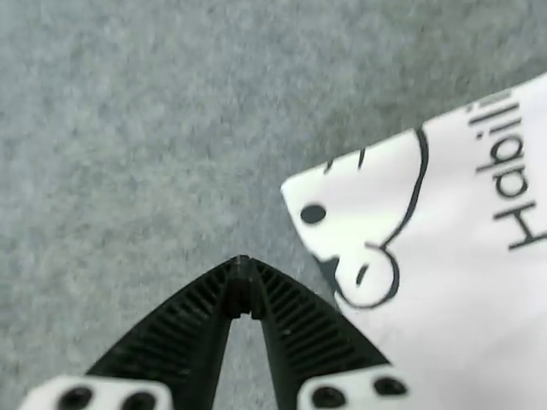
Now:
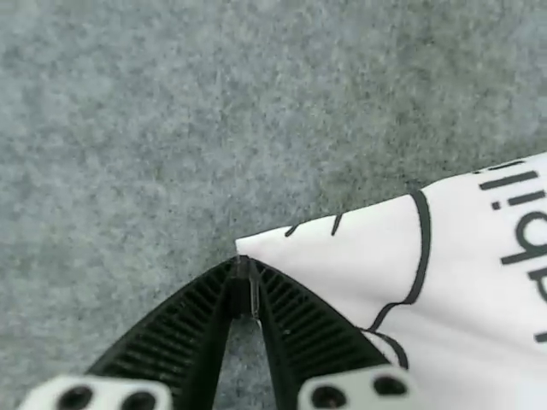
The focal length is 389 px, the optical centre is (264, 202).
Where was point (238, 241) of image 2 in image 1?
[272, 181]
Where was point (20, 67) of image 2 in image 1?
[109, 112]
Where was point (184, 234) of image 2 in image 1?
[236, 187]
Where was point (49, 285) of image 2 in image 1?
[164, 240]
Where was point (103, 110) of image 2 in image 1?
[165, 123]
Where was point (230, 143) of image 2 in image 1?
[248, 119]
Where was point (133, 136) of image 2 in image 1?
[187, 133]
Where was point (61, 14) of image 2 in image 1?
[123, 72]
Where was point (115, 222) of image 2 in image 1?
[191, 190]
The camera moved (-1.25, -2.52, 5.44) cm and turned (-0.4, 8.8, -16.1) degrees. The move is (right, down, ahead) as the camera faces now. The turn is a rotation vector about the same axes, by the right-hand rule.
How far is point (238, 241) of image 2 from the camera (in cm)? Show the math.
In image 1: (272, 181)
Lens distortion: small
Without the rotation = (272, 181) rotated by (0.4, -8.8, 16.1) degrees = (219, 173)
Disparity in y = 173 - 241 = -68 px
Pixels from centre = 173 - 202 = -29 px
Depth = (focal length * move down - pixels from centre * move ahead) / disparity = (389 * (-2.52) - (-29) * 5.44) / (-68) = (-980.28 - (-157.76)) / (-68) = -822.52 / (-68) = 12.1 cm
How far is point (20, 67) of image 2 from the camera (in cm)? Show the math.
In image 1: (109, 112)
Lens distortion: small
Without the rotation = (109, 112) rotated by (0.4, -8.8, 16.1) degrees = (70, 51)
Disparity in x = 70 - 20 = 50 px
Pixels from centre = 70 - 264 = -194 px
Depth = (focal length * move right - pixels from centre * move ahead) / disparity = (389 * (-1.25) - (-194) * 5.44) / 50 = (-486.25 - (-1055.36)) / 50 = 569.11 / 50 = 11.4 cm
